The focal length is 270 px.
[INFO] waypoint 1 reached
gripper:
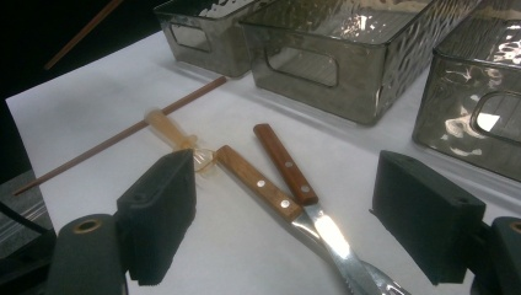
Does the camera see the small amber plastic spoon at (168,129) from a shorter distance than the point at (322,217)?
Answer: No
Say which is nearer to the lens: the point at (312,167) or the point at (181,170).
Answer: The closer one is the point at (181,170).
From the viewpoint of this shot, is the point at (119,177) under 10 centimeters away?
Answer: No
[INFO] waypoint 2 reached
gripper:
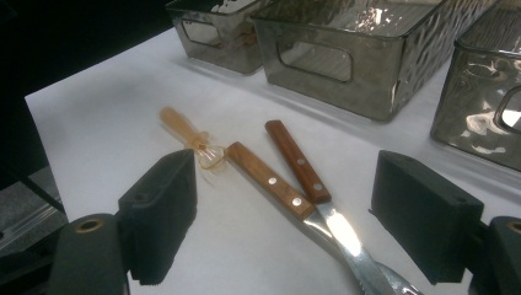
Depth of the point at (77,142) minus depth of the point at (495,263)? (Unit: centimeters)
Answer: Close to 25 centimeters.
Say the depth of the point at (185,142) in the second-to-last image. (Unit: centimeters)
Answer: Depth: 26 centimeters.
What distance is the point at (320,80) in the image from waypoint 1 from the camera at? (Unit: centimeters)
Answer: 24 centimeters from the camera.
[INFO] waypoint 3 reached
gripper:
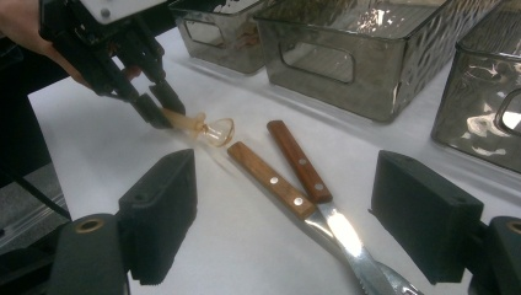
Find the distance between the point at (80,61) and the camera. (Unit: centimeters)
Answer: 21 centimeters, roughly.
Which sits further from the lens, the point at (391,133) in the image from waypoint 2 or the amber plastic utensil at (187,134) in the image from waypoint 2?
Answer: I'd go with the amber plastic utensil at (187,134) in the image from waypoint 2.
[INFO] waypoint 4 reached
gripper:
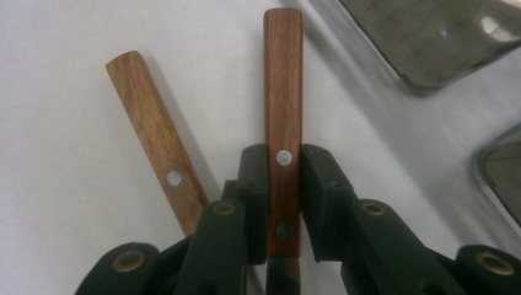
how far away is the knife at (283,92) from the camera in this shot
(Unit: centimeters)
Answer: That's 9 centimeters.
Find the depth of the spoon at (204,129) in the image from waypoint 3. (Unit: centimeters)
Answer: The depth is 27 centimeters.
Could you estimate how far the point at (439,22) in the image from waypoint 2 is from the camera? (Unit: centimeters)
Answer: It's about 21 centimeters away.
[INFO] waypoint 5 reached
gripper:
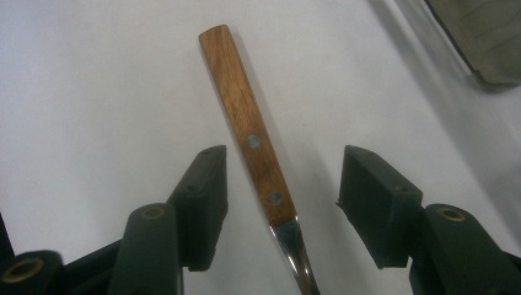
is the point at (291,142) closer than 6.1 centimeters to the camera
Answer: No
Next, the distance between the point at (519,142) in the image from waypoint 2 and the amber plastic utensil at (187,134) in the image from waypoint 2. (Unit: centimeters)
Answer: About 25 centimeters apart.
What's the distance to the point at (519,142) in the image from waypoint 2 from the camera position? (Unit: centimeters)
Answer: The camera is 16 centimeters from the point at (519,142) in the image from waypoint 2.
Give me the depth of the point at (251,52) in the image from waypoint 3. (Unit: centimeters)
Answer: 32 centimeters or so.
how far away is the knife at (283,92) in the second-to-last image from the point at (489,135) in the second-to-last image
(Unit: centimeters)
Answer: 10 centimeters
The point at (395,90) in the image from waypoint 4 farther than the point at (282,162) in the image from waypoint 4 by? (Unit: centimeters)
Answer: The point at (395,90) in the image from waypoint 4 is 4 centimeters farther back.
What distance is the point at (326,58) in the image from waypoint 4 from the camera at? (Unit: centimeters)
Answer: Approximately 13 centimeters.
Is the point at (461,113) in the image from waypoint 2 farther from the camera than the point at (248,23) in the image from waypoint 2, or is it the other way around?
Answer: The point at (248,23) in the image from waypoint 2 sits farther back.
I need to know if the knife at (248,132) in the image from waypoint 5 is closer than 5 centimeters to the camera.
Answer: No
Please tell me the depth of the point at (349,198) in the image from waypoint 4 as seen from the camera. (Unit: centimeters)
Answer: It's 7 centimeters away.
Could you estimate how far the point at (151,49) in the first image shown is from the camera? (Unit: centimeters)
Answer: 47 centimeters from the camera.
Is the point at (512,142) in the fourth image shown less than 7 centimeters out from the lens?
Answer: No
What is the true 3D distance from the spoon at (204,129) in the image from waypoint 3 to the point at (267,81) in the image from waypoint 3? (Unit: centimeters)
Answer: Estimated: 10 centimeters.
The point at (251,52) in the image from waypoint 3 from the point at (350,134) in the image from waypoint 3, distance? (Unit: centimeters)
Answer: About 16 centimeters.
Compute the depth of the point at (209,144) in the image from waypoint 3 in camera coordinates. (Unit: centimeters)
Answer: About 26 centimeters from the camera.
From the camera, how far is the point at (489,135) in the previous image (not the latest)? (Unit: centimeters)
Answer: It's roughly 12 centimeters from the lens.
